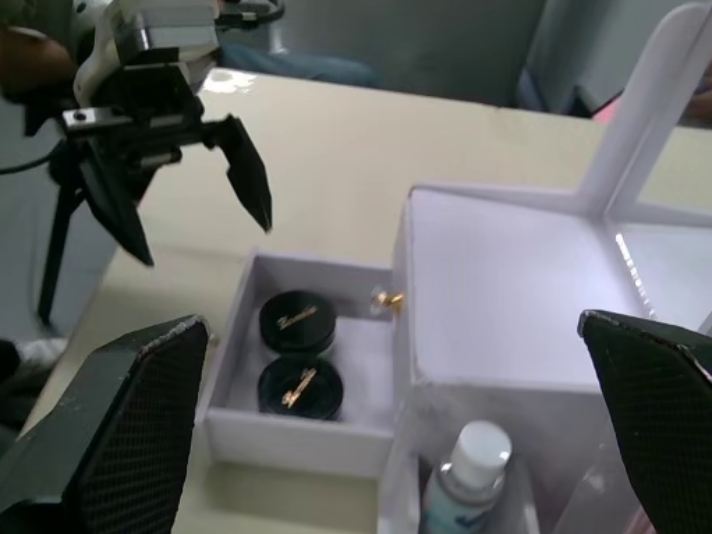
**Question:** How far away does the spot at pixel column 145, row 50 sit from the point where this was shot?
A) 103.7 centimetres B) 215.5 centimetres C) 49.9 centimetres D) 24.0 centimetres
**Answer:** D) 24.0 centimetres

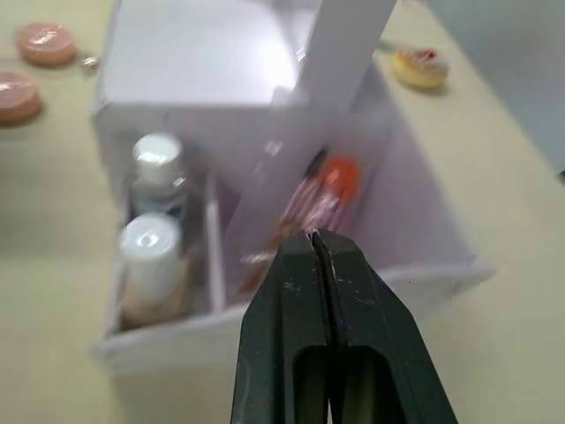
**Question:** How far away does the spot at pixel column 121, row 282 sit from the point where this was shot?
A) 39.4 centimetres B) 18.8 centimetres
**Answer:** B) 18.8 centimetres

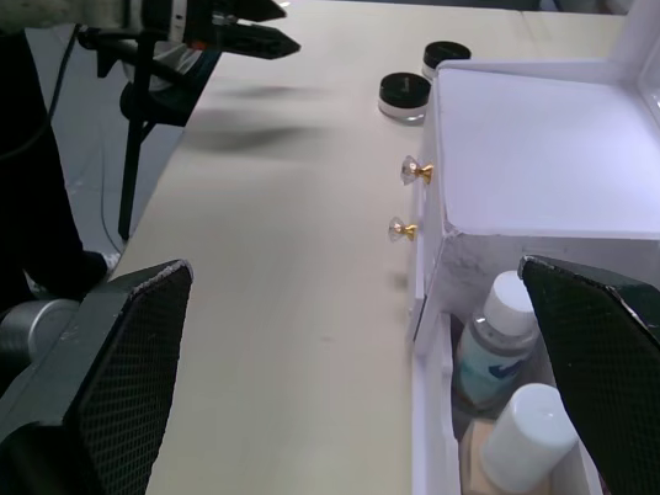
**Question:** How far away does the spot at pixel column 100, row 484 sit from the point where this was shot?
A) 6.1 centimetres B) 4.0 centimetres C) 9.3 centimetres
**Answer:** A) 6.1 centimetres

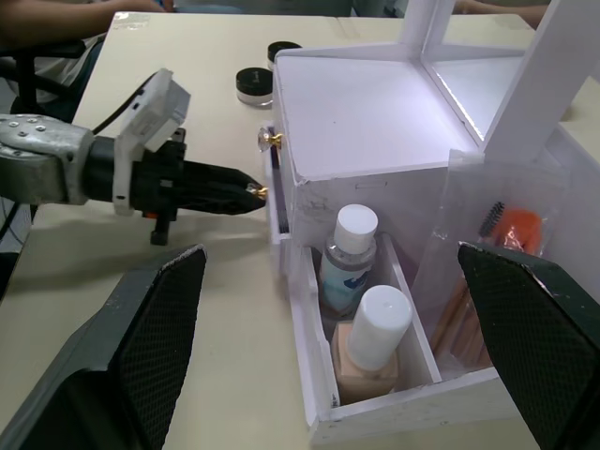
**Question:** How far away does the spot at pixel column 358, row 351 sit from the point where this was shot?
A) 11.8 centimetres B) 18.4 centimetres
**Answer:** B) 18.4 centimetres

